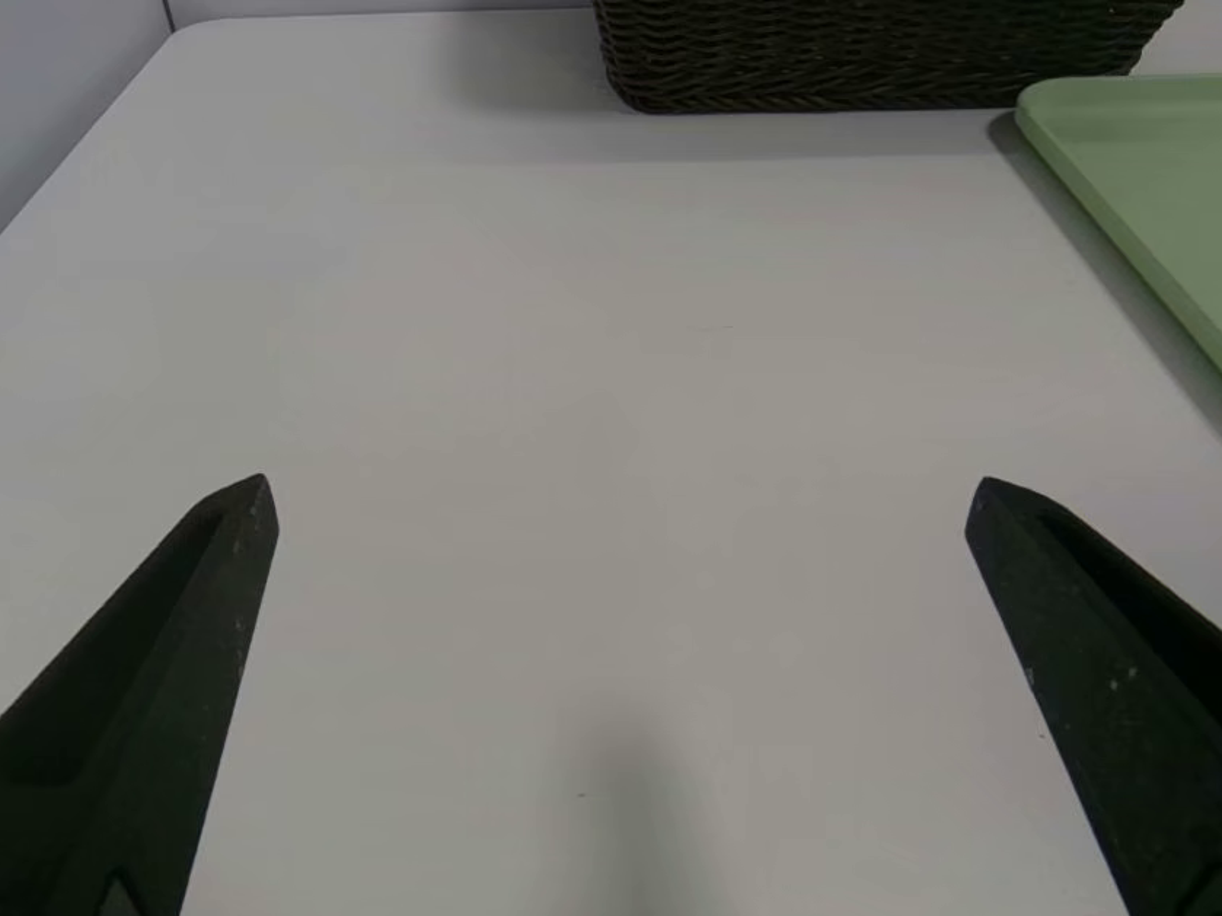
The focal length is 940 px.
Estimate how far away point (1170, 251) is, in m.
0.331
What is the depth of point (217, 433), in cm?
27.9
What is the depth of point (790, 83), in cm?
41.8
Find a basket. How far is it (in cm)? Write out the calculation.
Pixel: (704, 56)
Endpoints: (605, 56), (1138, 56)
Span in the image = 1138 − 605 = 533 px
Real span ≈ 23.8 cm
Depth = focal length × real span / span in the image = 940 × 23.8 / 533 = 42.0 cm
